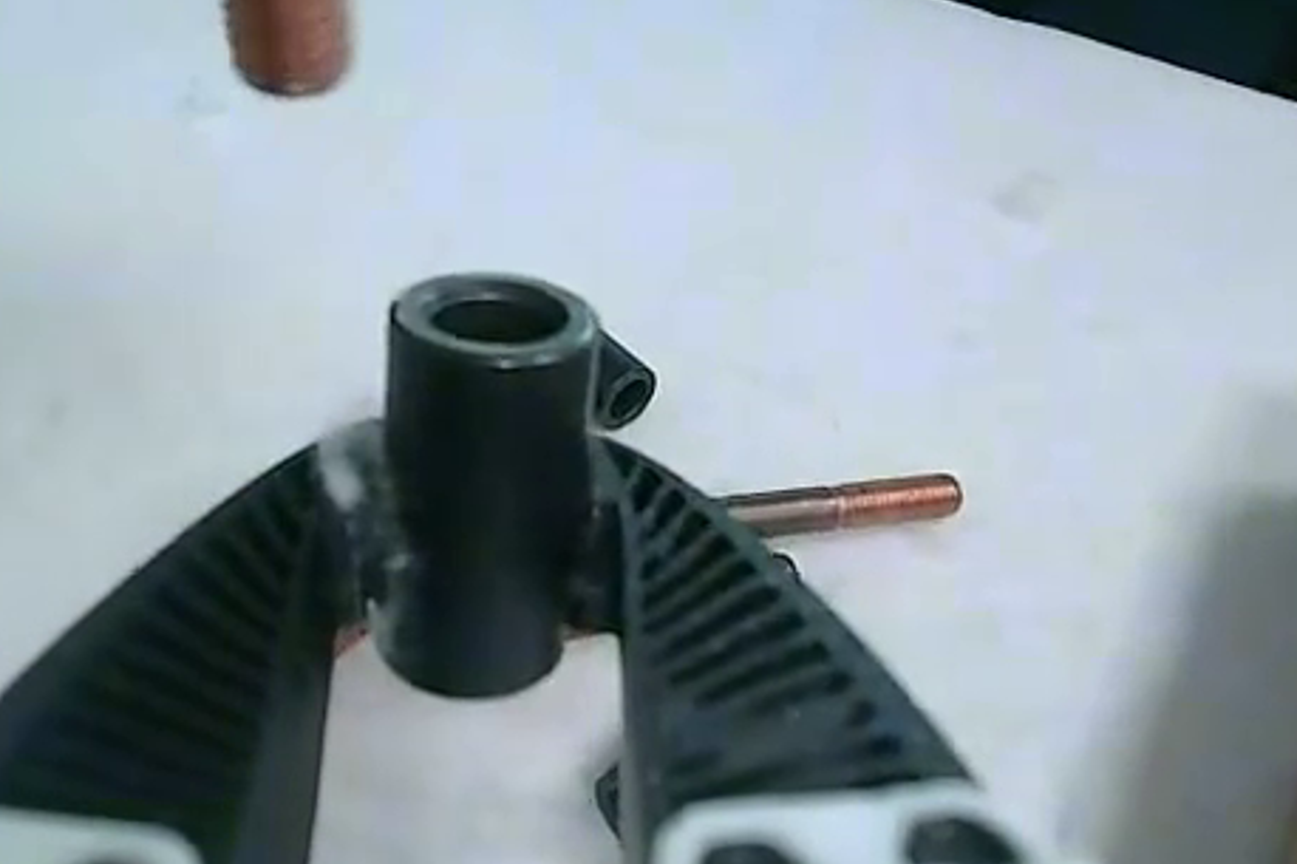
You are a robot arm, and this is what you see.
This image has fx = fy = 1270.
Question: Estimate the sleeve at (494,429)'s real width, not how big it looks in the image. Measure in m.
Answer: Somewhere near 0.019 m.

Question: Find the distance between the sleeve at (494,429) and the camera. Measure in m.
Answer: Estimated at 0.110 m.

Question: The sleeve at (494,429) — real length, in m?
Answer: Best guess, 0.040 m.

